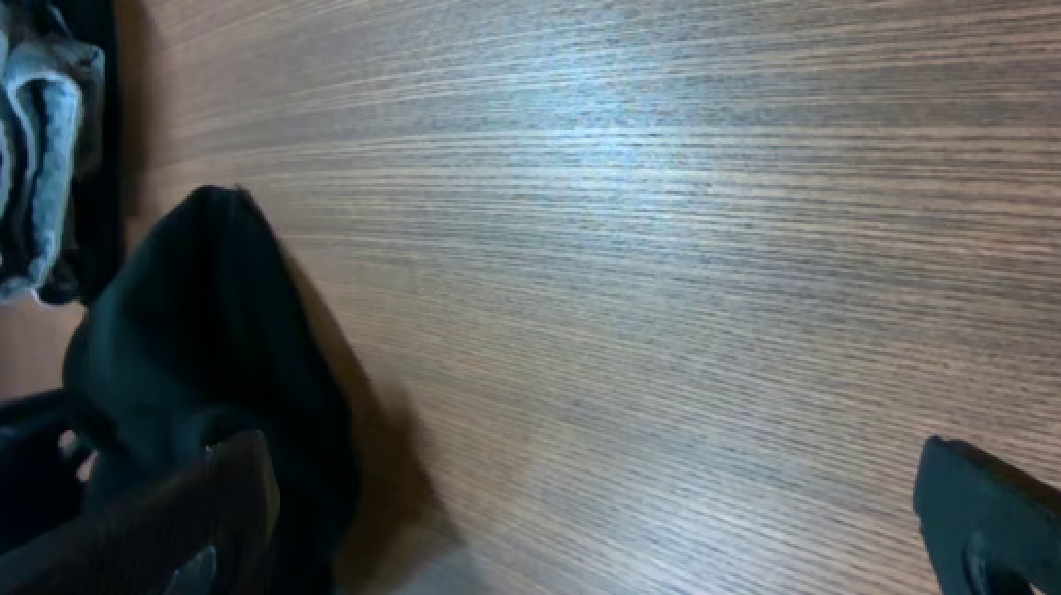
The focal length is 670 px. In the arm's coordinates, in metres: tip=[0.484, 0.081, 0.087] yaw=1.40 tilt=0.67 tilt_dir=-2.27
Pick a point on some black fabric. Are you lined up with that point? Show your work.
Black fabric: pixel (192, 367)
Spot straight below the gripper: (819, 322)
Offset right in the picture: about -0.266 m
Offset up in the picture: about -0.052 m
Picture right, in the arm's axes = (cos(yaw), sin(yaw)) = (cos(1.40), sin(1.40)) = (0.170, 0.985)
Picture up, in the arm's axes = (-sin(yaw), cos(yaw)) = (-0.985, 0.170)
Move = offset right * picture right + offset up * picture up = -0.266 * (0.170, 0.985) + (-0.052) * (-0.985, 0.170) = (0.006, -0.271) m
Target = tip + move = (0.484, 0.081) + (0.006, -0.271) = (0.490, -0.190) m
Length of the move = sqrt(0.006^2 + (-0.271)^2) = 0.271 m
Lined up (within 0.02 m)? 0.271 >= 0.02, so no
